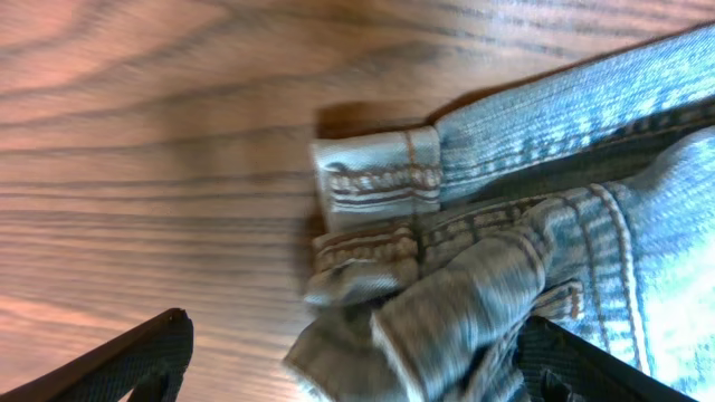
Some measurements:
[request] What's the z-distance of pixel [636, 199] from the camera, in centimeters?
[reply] 9.7 cm.
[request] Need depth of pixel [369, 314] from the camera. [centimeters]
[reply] 10.7 cm.
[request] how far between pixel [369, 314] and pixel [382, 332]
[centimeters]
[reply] 1.6 cm.
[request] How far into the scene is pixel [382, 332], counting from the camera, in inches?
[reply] 3.6 in.
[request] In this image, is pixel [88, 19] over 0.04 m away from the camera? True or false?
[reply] True.
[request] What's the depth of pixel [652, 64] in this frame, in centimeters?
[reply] 9.4 cm.
